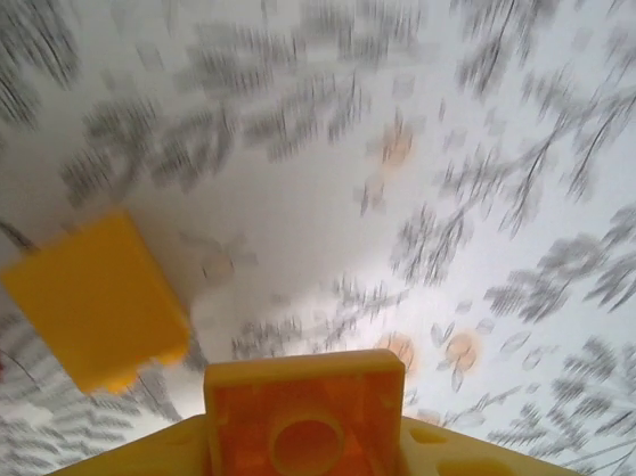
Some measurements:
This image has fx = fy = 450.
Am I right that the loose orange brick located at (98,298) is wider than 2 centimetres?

Yes

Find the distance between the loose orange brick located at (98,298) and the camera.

Approx. 11.0 centimetres

